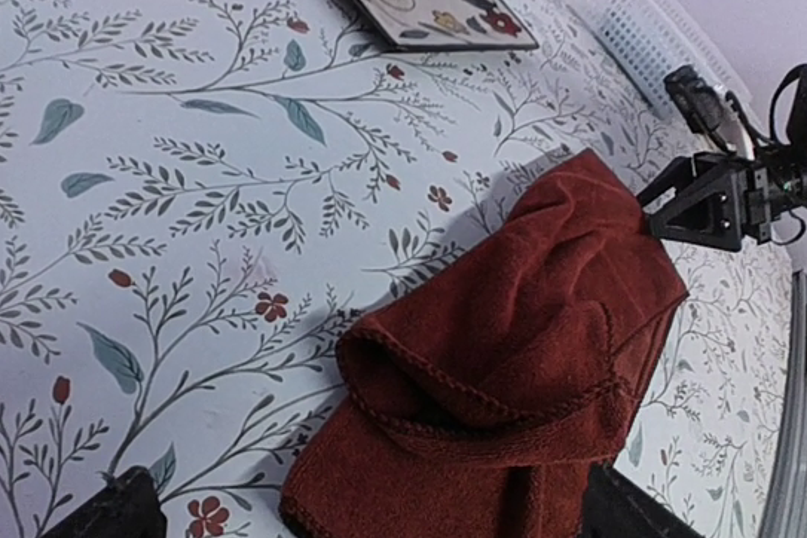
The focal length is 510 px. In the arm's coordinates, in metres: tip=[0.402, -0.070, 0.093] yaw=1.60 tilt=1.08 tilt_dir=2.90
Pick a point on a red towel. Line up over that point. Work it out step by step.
Red towel: at (498, 379)
Where the gripper would land: (258, 511)
Error right in the picture ~ 0.087 m
Error up in the picture ~ 0.052 m
Picture right, in the arm's axes = (cos(yaw), sin(yaw)) = (cos(1.60), sin(1.60)) = (-0.029, 1.000)
Picture up, in the arm's axes = (-sin(yaw), cos(yaw)) = (-1.000, -0.029)
Move = error right * picture right + error up * picture up = 0.087 * (-0.029, 1.000) + 0.052 * (-1.000, -0.029) = (-0.055, 0.085) m
Goal = tip + move = (0.402, -0.070) + (-0.055, 0.085) = (0.347, 0.015) m
Distance to move = sqrt((-0.055)**2 + 0.085**2) = 0.101 m
Lined up before moving (within 0.02 m)? 0.101 >= 0.02, so no
